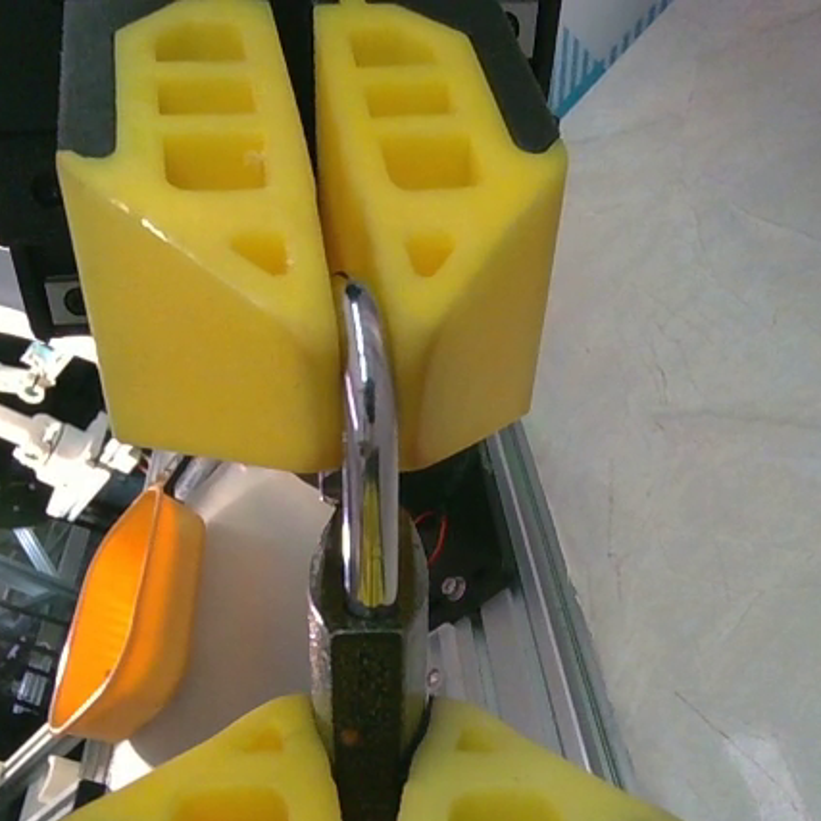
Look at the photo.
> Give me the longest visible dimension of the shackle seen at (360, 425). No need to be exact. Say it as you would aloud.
three centimetres
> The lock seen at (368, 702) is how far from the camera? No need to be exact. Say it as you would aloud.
eight centimetres
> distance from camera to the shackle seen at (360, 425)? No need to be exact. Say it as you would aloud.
seven centimetres
